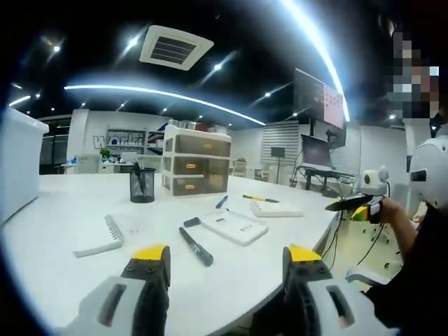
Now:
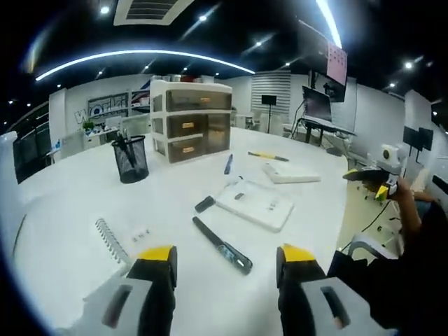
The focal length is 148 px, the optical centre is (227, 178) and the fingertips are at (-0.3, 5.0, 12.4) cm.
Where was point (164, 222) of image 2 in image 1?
[157, 228]
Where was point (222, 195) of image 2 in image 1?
[206, 218]
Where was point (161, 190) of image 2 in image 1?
[162, 211]
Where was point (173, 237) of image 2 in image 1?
[161, 237]
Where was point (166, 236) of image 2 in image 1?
[156, 235]
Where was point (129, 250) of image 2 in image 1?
[125, 235]
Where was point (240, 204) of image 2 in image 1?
[219, 224]
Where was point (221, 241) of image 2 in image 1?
[195, 242]
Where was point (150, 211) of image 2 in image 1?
[149, 220]
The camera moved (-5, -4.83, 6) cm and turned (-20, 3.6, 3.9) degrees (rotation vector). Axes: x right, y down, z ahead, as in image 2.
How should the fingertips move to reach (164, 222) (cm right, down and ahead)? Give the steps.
In image 1: (157, 228)
Lens distortion: too large to triangulate
Depth by eye ≈ 19.4 cm
Right of the camera ≈ -9.1 cm
Down from the camera ≈ 6.4 cm
From the fingertips = (right, down, depth) − fingertips = (-9.1, 6.4, 19.4) − (-0.3, 5.0, 12.4) = (-8.8, 1.4, 7.0) cm
If I closed now, would that point be between the fingertips? no
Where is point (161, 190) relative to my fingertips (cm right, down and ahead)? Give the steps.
In image 1: (162, 211)
Lens distortion: too large to triangulate
Depth by eye ≈ 27.2 cm
Right of the camera ≈ -13.0 cm
Down from the camera ≈ 2.4 cm
From the fingertips = (right, down, depth) − fingertips = (-13.0, 2.4, 27.2) − (-0.3, 5.0, 12.4) = (-12.7, -2.6, 14.8) cm
If I closed now, would that point be between the fingertips? no
